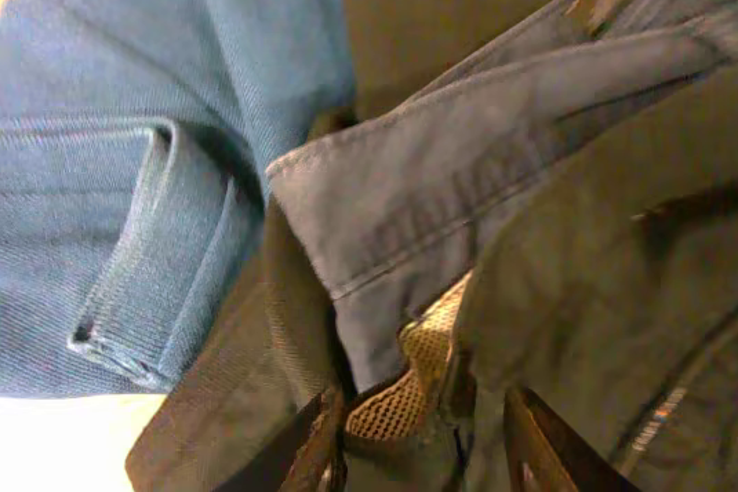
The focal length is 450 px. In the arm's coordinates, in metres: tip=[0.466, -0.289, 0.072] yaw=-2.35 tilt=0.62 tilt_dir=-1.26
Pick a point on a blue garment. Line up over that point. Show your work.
Blue garment: at (166, 90)
Spot straight below the gripper: (402, 381)
Gap right in the image ≈ -0.071 m
Gap up in the image ≈ 0.087 m
Image right, in the arm's axes = (cos(yaw), sin(yaw)) = (cos(-2.35), sin(-2.35)) = (-0.703, -0.711)
Image up, in the arm's axes = (-sin(yaw), cos(yaw)) = (0.711, -0.703)
Move = gap right × image right + gap up × image up = -0.071 × (-0.703, -0.711) + 0.087 × (0.711, -0.703) = (0.112, -0.011) m
New position = tip + move = (0.466, -0.289) + (0.112, -0.011) = (0.578, -0.300) m
Distance to move = √(0.112² + (-0.011)²) = 0.113 m
Lined up before the move (within 0.02 m)? 0.113 ≥ 0.02, so no
